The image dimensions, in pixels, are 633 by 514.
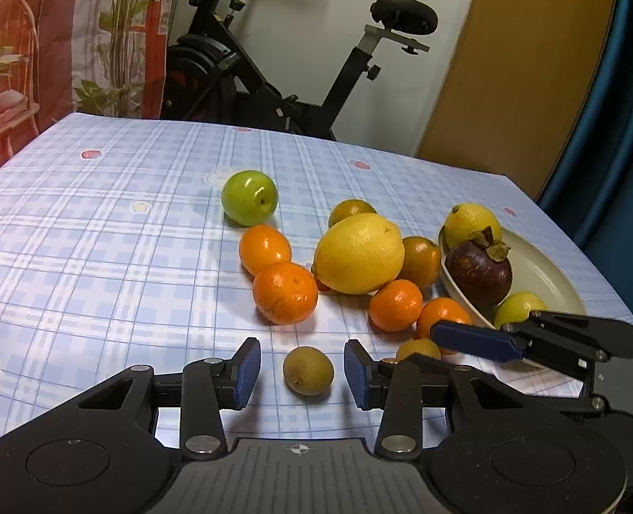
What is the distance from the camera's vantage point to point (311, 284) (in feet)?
0.659

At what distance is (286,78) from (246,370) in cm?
140.2

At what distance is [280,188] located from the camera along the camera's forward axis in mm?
347

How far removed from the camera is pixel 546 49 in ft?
1.565

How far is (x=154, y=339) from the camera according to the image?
178 millimetres

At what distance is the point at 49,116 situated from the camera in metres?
0.606

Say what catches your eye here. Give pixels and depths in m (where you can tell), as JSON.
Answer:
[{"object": "exercise bike", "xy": [265, 106]}, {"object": "blue checked cloth", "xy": [84, 256], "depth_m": 0.208}, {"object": "small brownish-green fruit", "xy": [308, 370], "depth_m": 0.165}]

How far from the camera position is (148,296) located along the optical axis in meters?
0.200

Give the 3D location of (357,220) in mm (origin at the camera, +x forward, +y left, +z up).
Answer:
(225, -28, 25)

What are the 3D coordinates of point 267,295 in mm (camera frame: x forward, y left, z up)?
(191, 28, -22)

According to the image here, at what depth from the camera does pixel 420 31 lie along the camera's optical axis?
31.39 inches

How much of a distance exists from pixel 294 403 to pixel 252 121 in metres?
1.130

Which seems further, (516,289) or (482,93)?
(482,93)

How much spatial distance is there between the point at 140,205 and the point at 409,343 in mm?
251

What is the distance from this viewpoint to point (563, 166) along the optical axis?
600 mm

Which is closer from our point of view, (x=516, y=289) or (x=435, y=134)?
(x=516, y=289)

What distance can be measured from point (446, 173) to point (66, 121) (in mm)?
647

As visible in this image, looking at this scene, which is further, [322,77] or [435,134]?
[322,77]
